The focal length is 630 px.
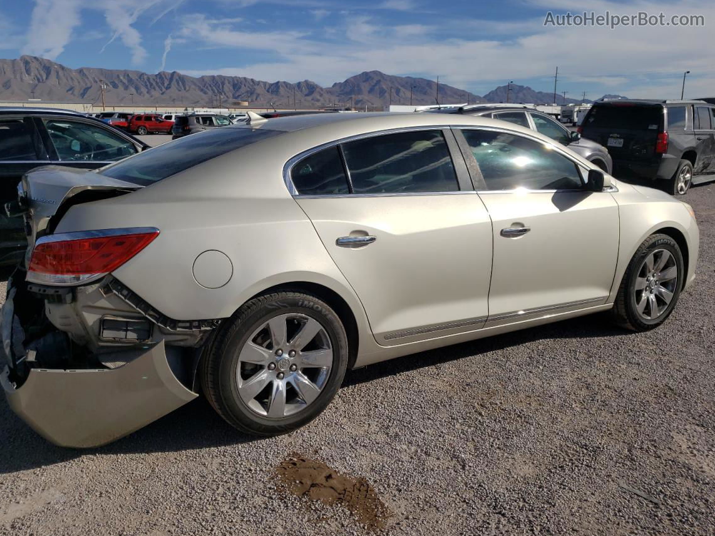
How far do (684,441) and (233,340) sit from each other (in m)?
2.33

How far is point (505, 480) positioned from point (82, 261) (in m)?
2.13

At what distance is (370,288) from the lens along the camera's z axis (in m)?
3.38

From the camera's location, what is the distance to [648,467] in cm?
301

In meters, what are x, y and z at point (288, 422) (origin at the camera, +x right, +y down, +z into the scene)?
(-0.35, 0.79, 3.23)

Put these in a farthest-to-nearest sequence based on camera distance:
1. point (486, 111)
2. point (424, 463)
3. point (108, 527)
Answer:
point (486, 111) > point (424, 463) > point (108, 527)

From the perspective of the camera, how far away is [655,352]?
4.43 meters

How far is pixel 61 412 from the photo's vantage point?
279cm

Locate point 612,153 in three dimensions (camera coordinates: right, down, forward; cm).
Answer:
(491, -222, 1233)

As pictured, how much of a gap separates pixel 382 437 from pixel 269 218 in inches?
49.8

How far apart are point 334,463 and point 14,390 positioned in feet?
4.88

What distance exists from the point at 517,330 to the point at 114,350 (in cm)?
301

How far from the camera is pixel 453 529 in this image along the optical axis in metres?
2.56

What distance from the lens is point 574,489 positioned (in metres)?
2.83

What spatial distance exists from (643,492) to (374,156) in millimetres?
2142

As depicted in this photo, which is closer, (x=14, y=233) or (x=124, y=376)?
(x=124, y=376)

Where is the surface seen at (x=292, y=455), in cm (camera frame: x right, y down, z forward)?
(-32, 92, 310)

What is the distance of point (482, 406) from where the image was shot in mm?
3627

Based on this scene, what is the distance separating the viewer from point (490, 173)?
3980 mm

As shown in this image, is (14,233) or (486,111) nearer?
(14,233)

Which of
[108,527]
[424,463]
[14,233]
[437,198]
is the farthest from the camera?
[14,233]

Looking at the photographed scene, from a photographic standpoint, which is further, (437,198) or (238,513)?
(437,198)

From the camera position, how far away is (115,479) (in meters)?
2.88
